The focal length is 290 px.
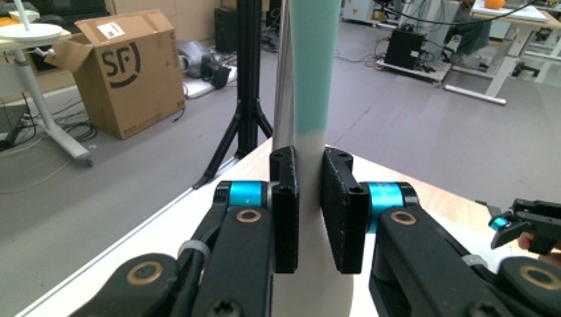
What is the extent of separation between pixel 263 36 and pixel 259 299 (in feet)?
12.12

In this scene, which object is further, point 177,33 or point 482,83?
point 482,83

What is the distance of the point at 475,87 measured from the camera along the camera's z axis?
9.367ft

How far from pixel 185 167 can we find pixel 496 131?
2255 mm

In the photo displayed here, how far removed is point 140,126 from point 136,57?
407 millimetres

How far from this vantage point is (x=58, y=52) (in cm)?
137.9

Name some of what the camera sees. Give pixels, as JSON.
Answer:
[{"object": "pale shaft", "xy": [308, 198]}]

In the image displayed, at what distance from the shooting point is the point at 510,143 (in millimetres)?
2033

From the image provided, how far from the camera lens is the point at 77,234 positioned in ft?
3.69

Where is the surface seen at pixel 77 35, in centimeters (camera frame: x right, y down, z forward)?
(-100.5, -61.1, 140.7)

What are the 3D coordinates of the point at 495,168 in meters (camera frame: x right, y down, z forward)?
(1.331, 0.062, 1.765)

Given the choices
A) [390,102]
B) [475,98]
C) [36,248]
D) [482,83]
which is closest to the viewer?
[36,248]

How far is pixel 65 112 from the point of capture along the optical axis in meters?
1.85

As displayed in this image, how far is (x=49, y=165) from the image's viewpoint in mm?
1430

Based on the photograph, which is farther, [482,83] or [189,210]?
[482,83]

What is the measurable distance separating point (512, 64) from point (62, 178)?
3.39m

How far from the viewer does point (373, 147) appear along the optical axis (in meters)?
1.85

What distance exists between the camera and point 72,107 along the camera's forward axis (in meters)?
1.92
